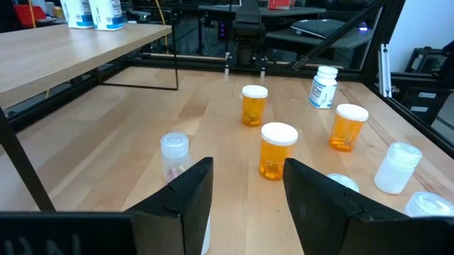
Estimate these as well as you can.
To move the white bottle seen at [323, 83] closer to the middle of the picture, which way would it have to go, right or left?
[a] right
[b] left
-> b
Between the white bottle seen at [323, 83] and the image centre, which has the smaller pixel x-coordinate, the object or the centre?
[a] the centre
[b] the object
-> a
